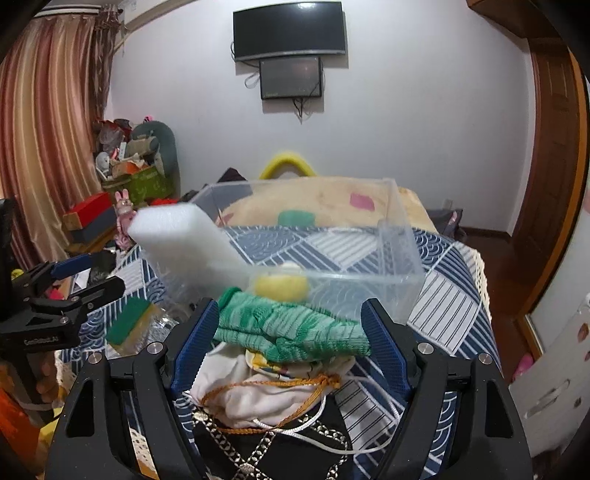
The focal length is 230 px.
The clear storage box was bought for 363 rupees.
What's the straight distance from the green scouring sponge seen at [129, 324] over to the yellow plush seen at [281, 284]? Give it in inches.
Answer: 6.4 inches
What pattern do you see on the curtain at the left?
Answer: The curtain has vertical stripes.
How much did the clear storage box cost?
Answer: The clear storage box cost 363 rupees.
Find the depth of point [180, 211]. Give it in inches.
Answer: 6.2 inches
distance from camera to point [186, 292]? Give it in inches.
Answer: 8.6 inches
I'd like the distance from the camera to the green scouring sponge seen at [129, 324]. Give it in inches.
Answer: 7.0 inches
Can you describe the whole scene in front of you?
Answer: You are facing a cluttered table in a room, with a blue and white patterned cloth on it and a clear plastic box holding a few items. Green fabric, a pale pouch and cords lie near your gripper. Behind the table are a pale wall with a mounted screen, a striped curtain on the left and a brown door on the right.
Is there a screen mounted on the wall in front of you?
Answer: Yes, there is.
